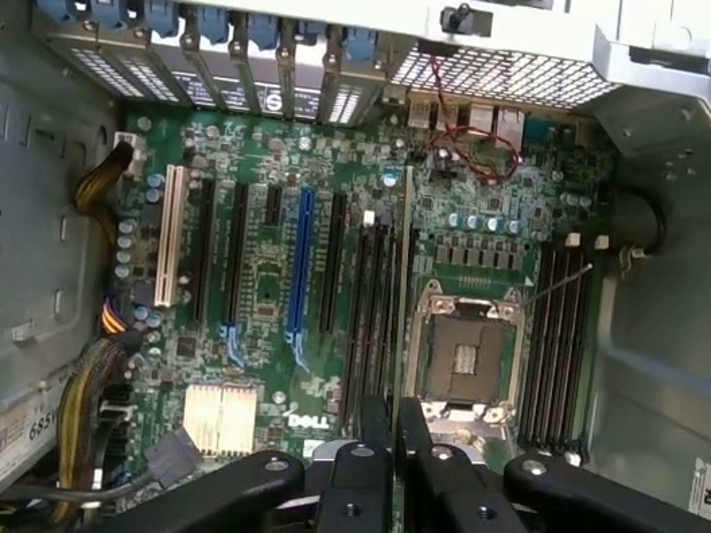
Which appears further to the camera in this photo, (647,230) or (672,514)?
(647,230)

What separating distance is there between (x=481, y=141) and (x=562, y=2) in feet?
0.426

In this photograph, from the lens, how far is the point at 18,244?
0.746 feet

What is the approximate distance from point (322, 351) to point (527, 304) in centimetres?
14.2

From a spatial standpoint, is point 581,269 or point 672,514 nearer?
point 672,514

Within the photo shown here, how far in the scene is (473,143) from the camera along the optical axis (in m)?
0.342

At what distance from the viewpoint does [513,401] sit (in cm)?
36.4

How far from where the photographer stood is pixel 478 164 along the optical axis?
349 mm

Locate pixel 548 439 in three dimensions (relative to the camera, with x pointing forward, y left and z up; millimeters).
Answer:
(367, -133, -119)

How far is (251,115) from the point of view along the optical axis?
0.335m

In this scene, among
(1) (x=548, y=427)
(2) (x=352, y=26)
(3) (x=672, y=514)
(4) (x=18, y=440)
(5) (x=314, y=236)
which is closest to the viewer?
(3) (x=672, y=514)

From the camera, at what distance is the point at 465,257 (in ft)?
1.156

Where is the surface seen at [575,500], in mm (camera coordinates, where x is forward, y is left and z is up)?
(92, -38, -41)

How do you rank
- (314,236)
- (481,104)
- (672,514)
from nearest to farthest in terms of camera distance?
(672,514)
(481,104)
(314,236)

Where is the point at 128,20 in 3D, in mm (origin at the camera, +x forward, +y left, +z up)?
(206, 90, 97)

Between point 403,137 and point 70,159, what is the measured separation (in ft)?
0.642

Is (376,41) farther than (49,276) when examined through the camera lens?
No

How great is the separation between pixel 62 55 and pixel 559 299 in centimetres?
32.6

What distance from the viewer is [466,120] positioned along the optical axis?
1.087 feet

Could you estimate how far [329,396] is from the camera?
0.348 meters

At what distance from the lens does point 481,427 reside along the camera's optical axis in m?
0.362

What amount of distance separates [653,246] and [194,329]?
0.952 ft

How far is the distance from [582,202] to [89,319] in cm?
32.6
